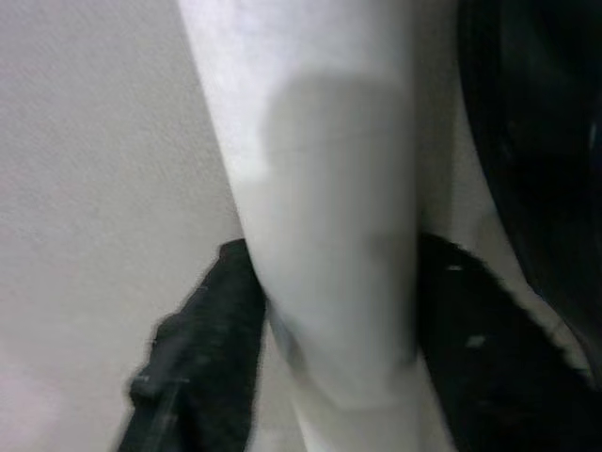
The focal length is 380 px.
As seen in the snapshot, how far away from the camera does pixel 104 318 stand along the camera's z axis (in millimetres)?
117

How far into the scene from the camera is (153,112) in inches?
3.36

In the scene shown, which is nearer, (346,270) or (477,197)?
(346,270)

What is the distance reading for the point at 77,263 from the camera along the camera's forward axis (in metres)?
0.108

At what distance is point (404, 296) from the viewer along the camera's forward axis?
75 mm

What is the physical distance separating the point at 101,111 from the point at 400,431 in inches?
4.17

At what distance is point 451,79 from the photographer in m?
0.078

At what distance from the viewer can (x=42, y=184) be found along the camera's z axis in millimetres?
95

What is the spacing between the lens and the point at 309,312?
0.245ft

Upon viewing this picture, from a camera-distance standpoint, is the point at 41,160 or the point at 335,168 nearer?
the point at 335,168

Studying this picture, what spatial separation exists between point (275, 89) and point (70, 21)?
5.0 cm

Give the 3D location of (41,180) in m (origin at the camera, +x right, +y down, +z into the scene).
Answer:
(-0.065, -0.011, 0.095)

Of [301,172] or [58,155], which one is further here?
[58,155]

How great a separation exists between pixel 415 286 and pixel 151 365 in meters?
0.050

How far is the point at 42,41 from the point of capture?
7.9 centimetres

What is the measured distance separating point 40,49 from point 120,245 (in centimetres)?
4.9

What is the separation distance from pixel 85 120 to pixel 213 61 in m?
0.043

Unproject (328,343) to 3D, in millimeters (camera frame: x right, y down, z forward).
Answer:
(5, 23, 78)

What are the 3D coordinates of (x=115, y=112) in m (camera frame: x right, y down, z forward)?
(-0.042, -0.025, 0.085)

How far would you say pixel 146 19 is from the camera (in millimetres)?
76
